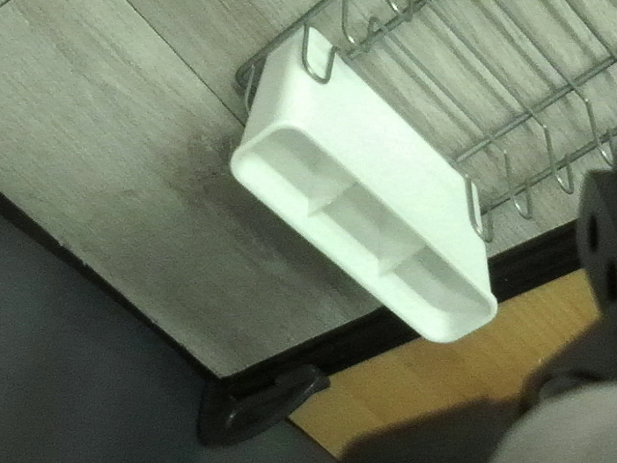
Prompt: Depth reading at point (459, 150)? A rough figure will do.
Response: Somewhere near 53 centimetres.

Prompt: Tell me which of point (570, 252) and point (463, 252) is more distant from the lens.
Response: Point (570, 252) lies farther out.

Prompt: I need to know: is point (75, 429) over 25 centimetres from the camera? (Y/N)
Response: Y

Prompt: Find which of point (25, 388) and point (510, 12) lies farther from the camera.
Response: Looks like point (25, 388).

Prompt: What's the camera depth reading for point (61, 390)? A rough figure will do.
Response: It's 62 centimetres away.

